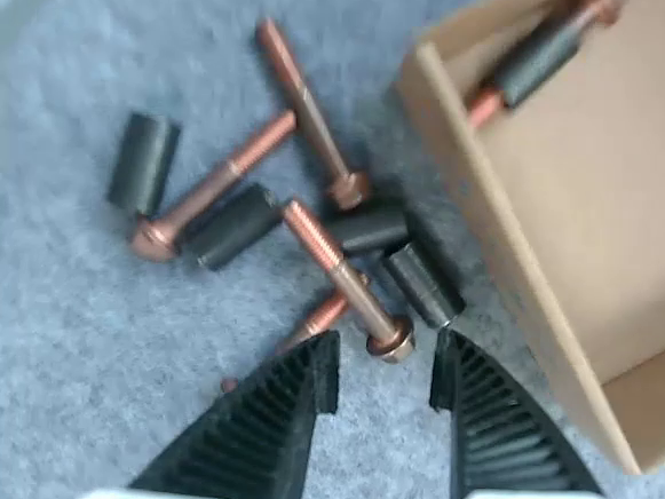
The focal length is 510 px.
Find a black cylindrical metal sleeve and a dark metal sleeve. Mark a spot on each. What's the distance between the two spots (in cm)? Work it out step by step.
Black cylindrical metal sleeve: pixel (149, 145), depth: about 17.9 cm
Dark metal sleeve: pixel (247, 216), depth: about 18.4 cm
Difference in the image plane: about 4.1 cm
Depth difference = 18.4 - 17.9 = 0.5 cm
Distance = sqrt(difference in the image plane^2 + depth difference^2) = sqrt(4.1^2 + 0.5^2) = 4.1 cm
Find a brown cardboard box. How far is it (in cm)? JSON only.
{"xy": [593, 193], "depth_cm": 20.7}
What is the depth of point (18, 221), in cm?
19.1
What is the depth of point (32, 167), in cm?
19.0
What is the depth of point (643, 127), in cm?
20.7
